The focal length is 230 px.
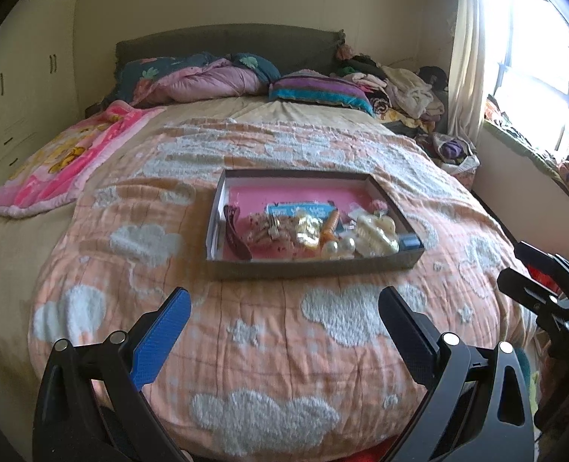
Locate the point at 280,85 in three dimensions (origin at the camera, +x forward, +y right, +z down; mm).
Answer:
(1112, -20, -812)

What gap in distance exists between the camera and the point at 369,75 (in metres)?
1.40

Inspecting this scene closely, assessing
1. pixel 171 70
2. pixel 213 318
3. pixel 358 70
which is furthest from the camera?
pixel 358 70

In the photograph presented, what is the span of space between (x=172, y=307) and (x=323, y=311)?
0.21 m

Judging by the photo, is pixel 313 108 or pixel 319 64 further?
pixel 319 64

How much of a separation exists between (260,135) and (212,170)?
0.26 metres

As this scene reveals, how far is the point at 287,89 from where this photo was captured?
1.11 meters

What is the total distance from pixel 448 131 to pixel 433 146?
0.36 meters

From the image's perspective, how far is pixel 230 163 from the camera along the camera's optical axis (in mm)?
508

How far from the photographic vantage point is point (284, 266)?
268 mm

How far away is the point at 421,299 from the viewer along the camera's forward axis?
28.0cm

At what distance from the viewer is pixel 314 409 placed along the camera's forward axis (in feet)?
0.60

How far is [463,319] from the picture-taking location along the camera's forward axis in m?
0.25

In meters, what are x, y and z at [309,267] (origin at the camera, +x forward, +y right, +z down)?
(0.273, 0.030, 0.043)

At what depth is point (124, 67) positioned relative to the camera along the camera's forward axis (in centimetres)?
90.2

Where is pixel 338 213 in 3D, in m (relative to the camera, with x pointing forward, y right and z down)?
(0.373, 0.088, -0.028)

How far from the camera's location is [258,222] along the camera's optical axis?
1.082 ft

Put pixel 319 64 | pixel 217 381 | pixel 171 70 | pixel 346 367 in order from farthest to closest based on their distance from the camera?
pixel 319 64 → pixel 171 70 → pixel 346 367 → pixel 217 381

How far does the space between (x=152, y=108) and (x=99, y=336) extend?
4.083 ft

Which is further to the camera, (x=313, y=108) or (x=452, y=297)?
(x=313, y=108)

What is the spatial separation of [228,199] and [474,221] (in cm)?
58.0

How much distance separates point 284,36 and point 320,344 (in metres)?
2.21
